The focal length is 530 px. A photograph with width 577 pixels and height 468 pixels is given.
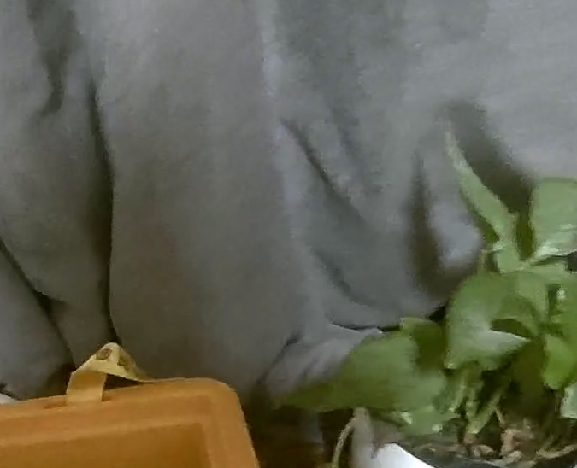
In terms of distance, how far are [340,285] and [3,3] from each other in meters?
0.32

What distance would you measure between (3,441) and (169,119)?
19.9cm

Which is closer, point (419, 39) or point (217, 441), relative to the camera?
point (217, 441)

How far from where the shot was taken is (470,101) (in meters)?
0.28

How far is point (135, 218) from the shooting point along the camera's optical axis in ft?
0.91

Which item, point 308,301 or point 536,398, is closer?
point 536,398

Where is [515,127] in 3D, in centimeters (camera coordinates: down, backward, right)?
(-6.5, -27.2, 12.7)

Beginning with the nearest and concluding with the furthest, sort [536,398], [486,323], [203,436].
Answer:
[486,323]
[536,398]
[203,436]

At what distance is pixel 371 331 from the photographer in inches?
17.52

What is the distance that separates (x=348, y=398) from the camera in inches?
8.54

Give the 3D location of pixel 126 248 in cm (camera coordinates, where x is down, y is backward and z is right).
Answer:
(0.7, -29.1, -9.2)

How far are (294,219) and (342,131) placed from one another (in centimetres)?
8.3

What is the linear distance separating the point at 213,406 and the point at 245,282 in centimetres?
8.2

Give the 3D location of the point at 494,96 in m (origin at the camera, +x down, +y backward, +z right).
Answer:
(-0.080, -0.269, 0.114)

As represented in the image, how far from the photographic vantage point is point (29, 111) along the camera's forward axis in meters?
0.28

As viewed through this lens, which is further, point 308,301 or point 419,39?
point 308,301

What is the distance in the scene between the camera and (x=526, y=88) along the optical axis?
0.859 feet

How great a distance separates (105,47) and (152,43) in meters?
0.03

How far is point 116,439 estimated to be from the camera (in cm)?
26.4

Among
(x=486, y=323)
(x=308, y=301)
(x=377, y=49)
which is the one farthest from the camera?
(x=308, y=301)

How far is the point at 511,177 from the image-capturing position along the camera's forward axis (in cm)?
28.3

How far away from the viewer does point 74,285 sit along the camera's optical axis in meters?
0.33

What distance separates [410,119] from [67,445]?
0.27 meters
